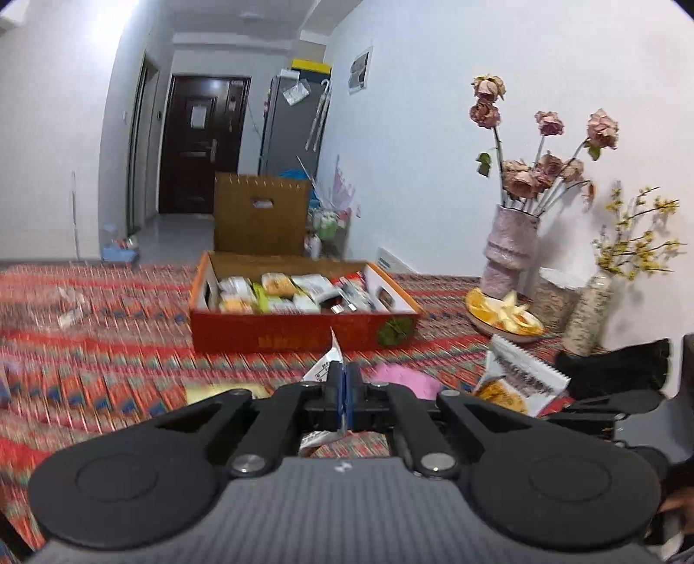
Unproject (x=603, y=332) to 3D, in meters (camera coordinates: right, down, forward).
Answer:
(0.600, 0.100, 0.568)

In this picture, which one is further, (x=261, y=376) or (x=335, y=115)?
(x=335, y=115)

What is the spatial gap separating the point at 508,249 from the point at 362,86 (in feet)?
5.859

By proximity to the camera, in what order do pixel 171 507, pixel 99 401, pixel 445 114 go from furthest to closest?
pixel 445 114
pixel 99 401
pixel 171 507

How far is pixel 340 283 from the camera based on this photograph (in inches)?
23.90

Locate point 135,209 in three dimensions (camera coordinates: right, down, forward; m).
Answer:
(-2.500, -0.947, 3.199)

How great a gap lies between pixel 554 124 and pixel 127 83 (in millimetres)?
3211

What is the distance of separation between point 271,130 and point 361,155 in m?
1.184

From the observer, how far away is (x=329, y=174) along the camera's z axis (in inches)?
101.45

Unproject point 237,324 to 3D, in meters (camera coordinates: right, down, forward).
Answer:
(-0.132, 0.043, 0.382)

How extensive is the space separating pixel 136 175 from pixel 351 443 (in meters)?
3.976

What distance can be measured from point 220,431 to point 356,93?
2.467 meters

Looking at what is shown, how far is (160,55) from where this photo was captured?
8.669 feet

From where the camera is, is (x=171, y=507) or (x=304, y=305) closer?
(x=171, y=507)

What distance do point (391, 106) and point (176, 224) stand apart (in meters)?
3.192

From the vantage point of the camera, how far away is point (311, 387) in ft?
0.338

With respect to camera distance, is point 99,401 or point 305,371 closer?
point 99,401

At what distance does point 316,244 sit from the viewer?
216.2 cm

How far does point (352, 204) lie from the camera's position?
6.904 feet

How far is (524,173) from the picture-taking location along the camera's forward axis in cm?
54.4

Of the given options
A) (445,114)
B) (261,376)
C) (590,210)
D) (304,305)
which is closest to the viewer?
(261,376)

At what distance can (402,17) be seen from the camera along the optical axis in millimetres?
1389

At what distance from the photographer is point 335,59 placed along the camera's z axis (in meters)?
2.549
